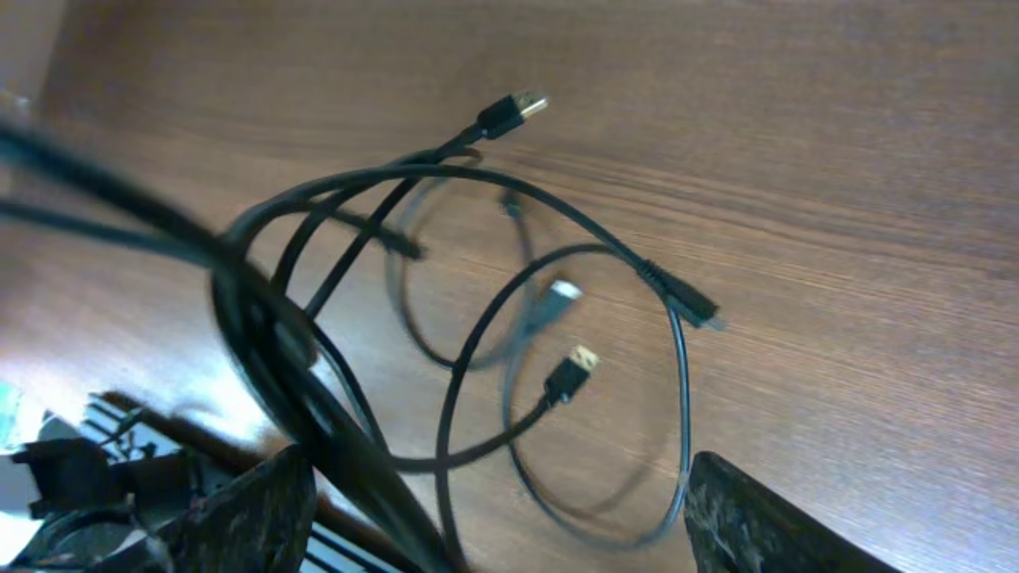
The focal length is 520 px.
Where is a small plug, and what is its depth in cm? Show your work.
Position in the image: (570, 373)
Edge pixels: (548, 402), (589, 351)
Size in pixels = √((589 − 548)² + (402 − 351)²) = 65 px
Actual size ≈ 5.0 cm
Distance = focal length × actual size / size in pixels = 520 × 5.0 / 65 = 40.0 cm
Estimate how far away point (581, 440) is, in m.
0.388
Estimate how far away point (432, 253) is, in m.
0.462
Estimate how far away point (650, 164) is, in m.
0.395
